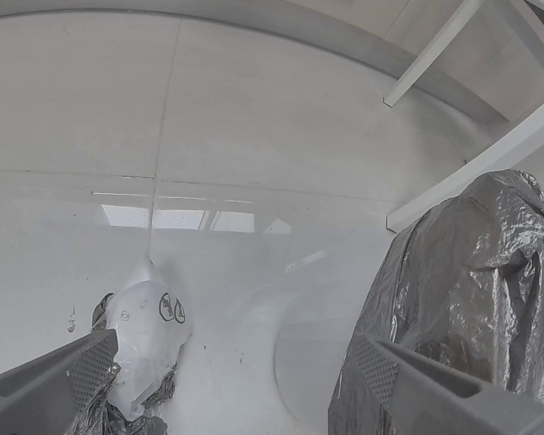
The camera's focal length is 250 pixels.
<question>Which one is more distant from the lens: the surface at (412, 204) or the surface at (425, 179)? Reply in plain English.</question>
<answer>Of the surface at (412, 204) and the surface at (425, 179), the one with the larger depth is the surface at (425, 179).</answer>
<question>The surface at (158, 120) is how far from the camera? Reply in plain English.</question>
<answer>The camera's distance to the surface at (158, 120) comes out to 33.7 cm.</answer>
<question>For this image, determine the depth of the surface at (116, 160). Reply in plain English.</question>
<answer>The surface at (116, 160) sits 28.9 cm from the camera.</answer>
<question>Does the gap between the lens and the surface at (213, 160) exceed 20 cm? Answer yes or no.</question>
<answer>Yes</answer>
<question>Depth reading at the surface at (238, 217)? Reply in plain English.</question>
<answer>The camera's distance to the surface at (238, 217) comes out to 32.6 cm.</answer>
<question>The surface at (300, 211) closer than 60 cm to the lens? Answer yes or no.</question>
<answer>Yes</answer>
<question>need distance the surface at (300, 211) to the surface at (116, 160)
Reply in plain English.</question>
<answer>From the surface at (300, 211) to the surface at (116, 160) it is 26.5 cm.</answer>
